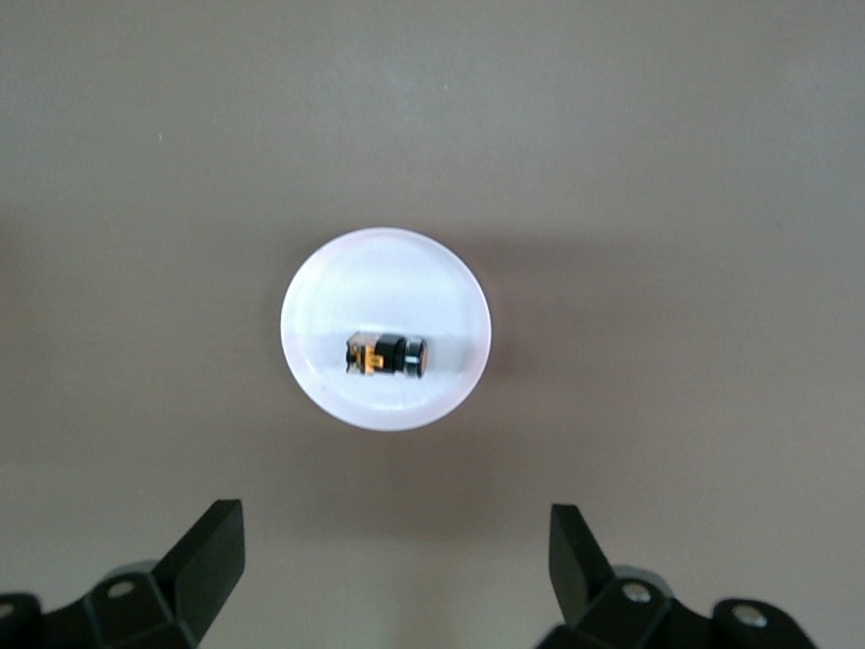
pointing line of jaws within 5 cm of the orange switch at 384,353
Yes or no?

yes

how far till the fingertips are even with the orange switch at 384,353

28.4 cm

